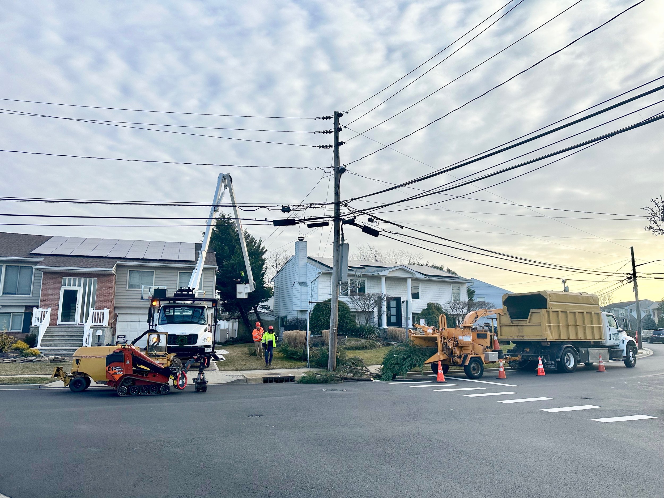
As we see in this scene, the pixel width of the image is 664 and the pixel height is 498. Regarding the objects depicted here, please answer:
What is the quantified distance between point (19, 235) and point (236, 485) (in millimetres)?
31512

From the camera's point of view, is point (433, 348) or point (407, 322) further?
point (407, 322)

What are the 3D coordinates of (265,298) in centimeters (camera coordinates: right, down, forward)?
(-521, 386, 3828)

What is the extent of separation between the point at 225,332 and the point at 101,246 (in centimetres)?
1119

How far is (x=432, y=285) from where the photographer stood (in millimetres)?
39719

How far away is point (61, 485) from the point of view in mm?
5477

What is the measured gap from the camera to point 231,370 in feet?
63.1

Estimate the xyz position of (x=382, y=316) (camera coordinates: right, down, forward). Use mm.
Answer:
(3718, 4951, 35625)

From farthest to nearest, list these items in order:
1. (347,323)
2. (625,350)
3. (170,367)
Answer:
(347,323), (625,350), (170,367)

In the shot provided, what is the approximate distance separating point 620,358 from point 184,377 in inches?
771

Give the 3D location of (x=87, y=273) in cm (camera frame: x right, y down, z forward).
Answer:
(-1315, 130, 2623)

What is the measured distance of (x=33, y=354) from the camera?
2128cm

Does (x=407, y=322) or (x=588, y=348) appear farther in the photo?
(x=407, y=322)

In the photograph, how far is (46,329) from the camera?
2412 centimetres

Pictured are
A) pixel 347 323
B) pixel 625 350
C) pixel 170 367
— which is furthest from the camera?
pixel 347 323

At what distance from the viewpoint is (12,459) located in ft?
21.3

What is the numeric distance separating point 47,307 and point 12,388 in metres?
12.1

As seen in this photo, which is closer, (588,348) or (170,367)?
(170,367)

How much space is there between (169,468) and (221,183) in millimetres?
19890

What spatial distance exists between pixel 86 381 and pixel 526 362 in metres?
17.2

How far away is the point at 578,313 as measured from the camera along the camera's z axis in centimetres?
2123

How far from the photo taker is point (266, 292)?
3822 centimetres

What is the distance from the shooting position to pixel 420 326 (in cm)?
1853
